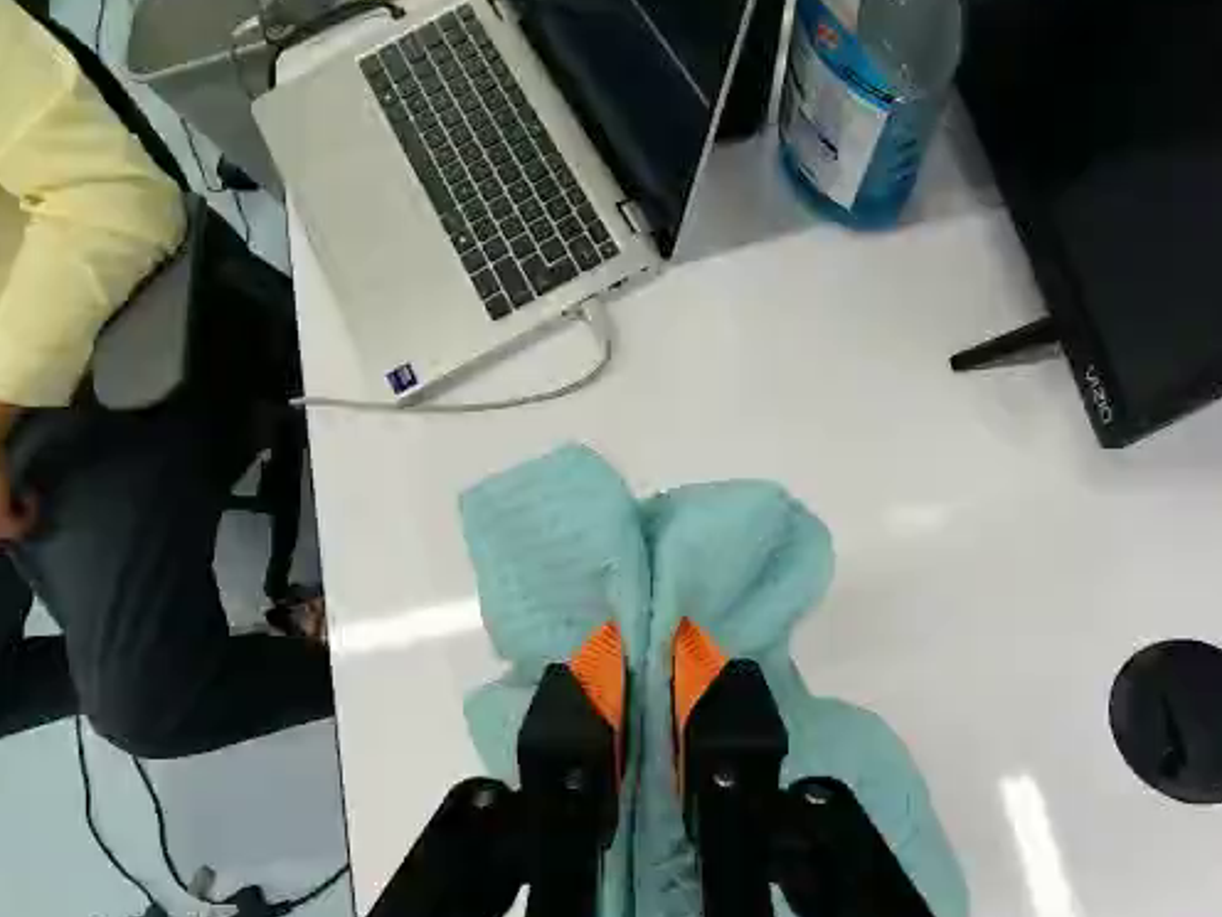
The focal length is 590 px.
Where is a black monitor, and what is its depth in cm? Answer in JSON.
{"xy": [1188, 99], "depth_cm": 23.4}
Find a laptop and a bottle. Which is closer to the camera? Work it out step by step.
Laptop: at (491, 166), depth ≈ 44.0 cm
Bottle: at (875, 43), depth ≈ 30.2 cm
Depths: 30.2 < 44.0
Answer: bottle
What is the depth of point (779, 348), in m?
0.400
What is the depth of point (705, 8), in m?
0.296
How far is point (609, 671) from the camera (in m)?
0.154
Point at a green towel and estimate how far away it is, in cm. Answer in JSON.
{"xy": [695, 541], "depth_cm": 17.1}
